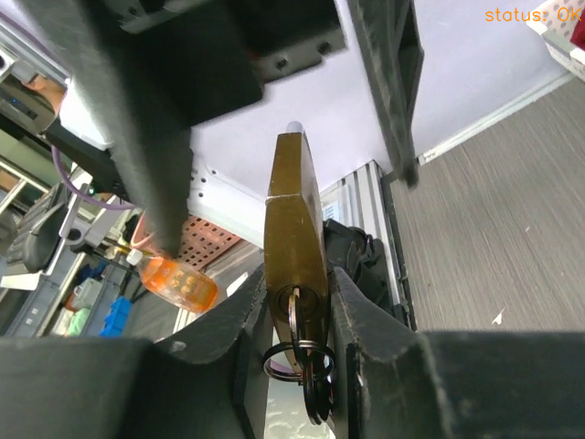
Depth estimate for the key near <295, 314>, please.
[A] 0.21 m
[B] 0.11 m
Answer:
[B]
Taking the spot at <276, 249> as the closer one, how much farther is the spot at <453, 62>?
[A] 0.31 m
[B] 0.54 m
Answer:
[B]
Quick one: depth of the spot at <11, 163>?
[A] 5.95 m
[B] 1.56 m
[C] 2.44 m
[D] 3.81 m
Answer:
[D]
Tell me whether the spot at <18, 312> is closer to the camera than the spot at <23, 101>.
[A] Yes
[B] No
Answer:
[B]
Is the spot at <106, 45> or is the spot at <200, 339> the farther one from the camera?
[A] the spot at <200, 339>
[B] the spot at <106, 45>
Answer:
[B]
